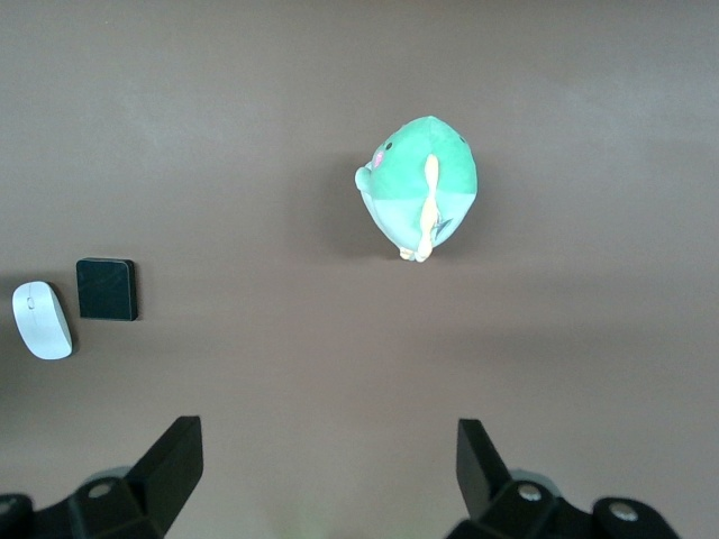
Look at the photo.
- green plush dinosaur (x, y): <419, 189>
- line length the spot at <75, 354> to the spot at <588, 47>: 79.7 cm
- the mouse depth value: 58.1 cm
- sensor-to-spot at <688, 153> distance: 55.2 cm
